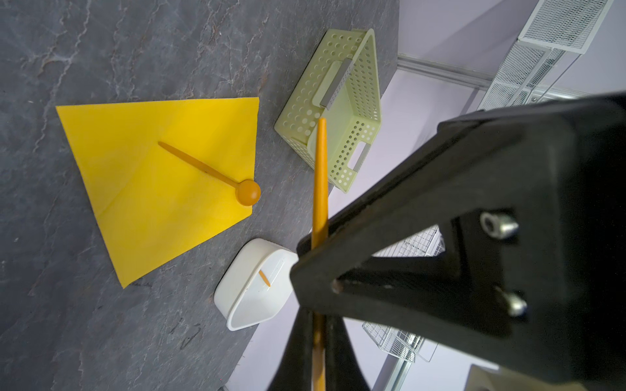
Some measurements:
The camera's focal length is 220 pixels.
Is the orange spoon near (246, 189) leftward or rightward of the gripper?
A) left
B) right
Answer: A
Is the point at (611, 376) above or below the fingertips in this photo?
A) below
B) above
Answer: A
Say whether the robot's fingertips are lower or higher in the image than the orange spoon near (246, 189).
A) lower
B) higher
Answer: A
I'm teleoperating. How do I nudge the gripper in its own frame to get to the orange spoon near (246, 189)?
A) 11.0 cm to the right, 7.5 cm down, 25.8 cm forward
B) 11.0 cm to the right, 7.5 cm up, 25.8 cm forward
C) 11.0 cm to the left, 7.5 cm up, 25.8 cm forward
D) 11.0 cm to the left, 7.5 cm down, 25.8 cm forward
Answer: D
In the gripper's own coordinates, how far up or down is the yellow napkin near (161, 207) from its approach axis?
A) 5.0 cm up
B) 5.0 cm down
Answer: B
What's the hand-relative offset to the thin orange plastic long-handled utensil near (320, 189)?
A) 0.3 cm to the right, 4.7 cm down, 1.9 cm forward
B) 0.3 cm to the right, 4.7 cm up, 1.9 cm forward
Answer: B
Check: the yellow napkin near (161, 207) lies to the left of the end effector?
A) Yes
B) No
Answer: A
